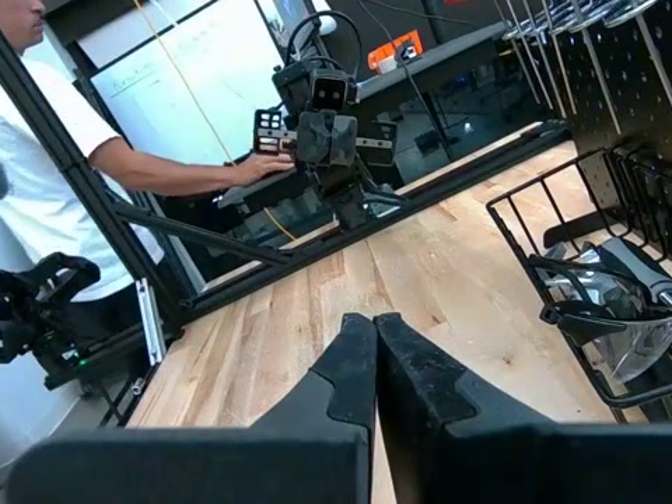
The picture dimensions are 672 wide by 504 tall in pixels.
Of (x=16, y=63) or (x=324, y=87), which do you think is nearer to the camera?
(x=324, y=87)

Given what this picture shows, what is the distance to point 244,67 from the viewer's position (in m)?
2.771

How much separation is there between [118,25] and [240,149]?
111.5 cm

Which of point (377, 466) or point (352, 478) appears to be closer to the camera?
point (352, 478)

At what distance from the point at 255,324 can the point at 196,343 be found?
10.8 cm

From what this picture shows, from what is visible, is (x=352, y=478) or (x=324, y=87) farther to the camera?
(x=324, y=87)

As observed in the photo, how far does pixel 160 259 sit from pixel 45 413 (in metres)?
2.600

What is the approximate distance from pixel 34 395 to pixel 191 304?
257.9 cm

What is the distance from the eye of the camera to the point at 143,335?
0.793 metres

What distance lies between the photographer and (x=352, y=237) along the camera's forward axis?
2.502 ft

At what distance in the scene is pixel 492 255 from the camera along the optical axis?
50.3 cm

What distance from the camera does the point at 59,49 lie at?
2.992m

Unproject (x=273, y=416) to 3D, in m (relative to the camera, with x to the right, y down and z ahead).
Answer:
(-0.008, 0.022, 0.060)

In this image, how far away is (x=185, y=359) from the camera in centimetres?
64.4

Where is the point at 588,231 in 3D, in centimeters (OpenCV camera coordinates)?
(25.0, -2.0, 45.0)

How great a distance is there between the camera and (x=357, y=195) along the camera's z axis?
0.751 metres

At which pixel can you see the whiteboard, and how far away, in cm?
[195, 81], 282.4 cm

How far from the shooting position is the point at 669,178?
29.1 centimetres
